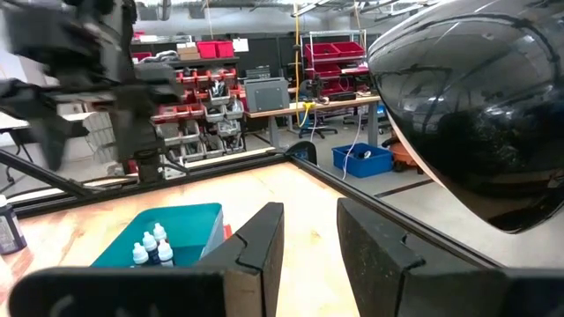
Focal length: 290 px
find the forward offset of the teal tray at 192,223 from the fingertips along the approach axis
26.0 cm
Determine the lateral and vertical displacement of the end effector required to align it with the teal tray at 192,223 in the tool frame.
Left by 14.3 cm and down by 17.7 cm
